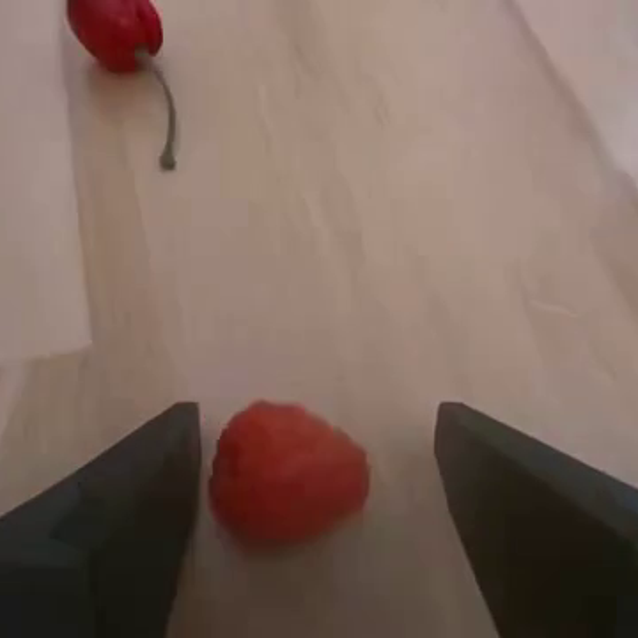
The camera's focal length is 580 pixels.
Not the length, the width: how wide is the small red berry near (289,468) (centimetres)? 2.8 cm
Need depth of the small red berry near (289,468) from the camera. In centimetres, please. 9.7 cm
